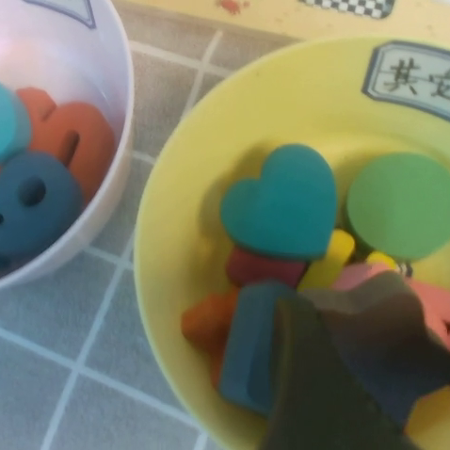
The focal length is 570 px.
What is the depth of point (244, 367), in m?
0.149
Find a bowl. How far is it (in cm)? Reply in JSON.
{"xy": [176, 216], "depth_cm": 17.3}
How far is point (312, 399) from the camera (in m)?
0.075
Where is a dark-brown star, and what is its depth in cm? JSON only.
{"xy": [378, 342], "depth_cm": 12.0}
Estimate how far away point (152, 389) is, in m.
0.192
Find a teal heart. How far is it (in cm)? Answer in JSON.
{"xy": [285, 200], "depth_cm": 17.1}
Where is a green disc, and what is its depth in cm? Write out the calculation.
Pixel: (404, 204)
Edge pixels: (365, 166), (444, 244)
Span in the image = √((444 - 365)² + (244 - 166)²) = 111 px
True span ≈ 3.3 cm
Distance from the camera = focal length · true span / span in the image = 570 · 3.3 / 111 = 16.9 cm
